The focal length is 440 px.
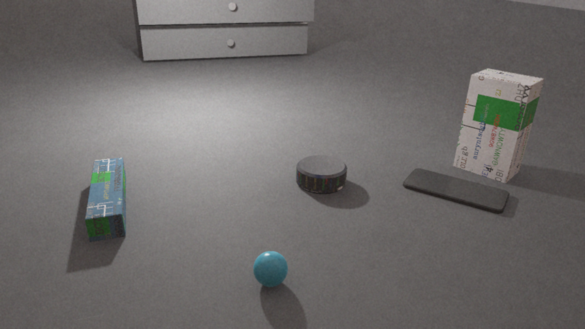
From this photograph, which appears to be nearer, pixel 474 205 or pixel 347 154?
pixel 474 205

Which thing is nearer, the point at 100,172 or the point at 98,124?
the point at 100,172

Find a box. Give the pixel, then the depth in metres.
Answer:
(107, 200), 0.610 metres

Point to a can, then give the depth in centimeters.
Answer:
[321,174], 70.1 centimeters

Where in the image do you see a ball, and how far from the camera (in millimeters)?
[270, 269], 491 millimeters

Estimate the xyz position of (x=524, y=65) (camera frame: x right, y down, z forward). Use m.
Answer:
(0.857, -0.365, 1.621)

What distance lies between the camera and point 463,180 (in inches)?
29.61

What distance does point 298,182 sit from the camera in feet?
2.39

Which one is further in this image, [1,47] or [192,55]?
[1,47]

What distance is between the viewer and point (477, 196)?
70.3 cm

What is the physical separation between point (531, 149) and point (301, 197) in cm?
52.3

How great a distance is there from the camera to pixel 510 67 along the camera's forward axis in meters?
1.59

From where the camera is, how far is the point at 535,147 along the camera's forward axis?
0.92 meters

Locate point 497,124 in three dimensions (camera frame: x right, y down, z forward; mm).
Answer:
(346, -68, 741)

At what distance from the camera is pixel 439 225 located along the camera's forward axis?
639 millimetres

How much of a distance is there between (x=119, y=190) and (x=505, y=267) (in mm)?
534

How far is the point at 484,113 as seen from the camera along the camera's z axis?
0.75m

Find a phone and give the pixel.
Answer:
(458, 190)

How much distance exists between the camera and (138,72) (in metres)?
1.41

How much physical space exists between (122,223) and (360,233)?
325 mm

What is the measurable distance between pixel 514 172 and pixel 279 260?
0.51m
